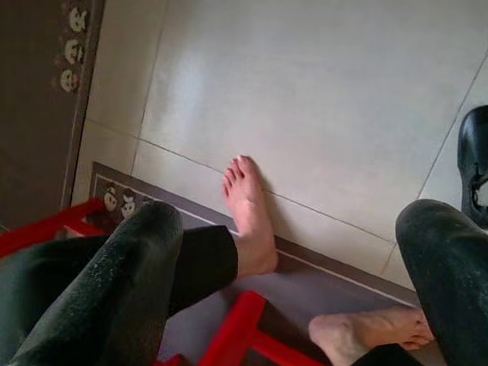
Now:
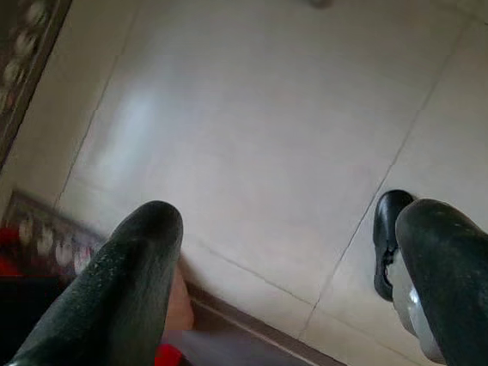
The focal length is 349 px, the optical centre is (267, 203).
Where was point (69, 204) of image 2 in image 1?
[143, 169]
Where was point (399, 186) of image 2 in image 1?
[486, 102]
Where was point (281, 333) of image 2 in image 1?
[363, 272]
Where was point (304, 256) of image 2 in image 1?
[381, 192]
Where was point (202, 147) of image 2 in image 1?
[262, 93]
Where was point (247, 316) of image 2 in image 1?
[326, 258]
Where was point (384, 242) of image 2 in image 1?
[472, 165]
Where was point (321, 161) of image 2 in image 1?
[392, 88]
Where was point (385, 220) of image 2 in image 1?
[471, 142]
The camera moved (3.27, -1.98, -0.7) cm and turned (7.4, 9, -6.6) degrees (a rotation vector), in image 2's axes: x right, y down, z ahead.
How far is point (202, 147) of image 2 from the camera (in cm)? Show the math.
Same point in image 1: (262, 93)
Lens distortion: small
Without the rotation = (262, 93) rotated by (-7.4, -9, 6.6) degrees = (218, 137)
Shift in x = 218 − 202 = 16 px
Pixels from centre = 218 − 267 = -49 px
Depth = (focal length × move right − pixels from centre × move ahead) ÷ shift = (349 × 3.27 − (-49) × (-0.7)) ÷ 16 = (1141.23 − 34.3) ÷ 16 = 1106.93 ÷ 16 = 69.2 cm
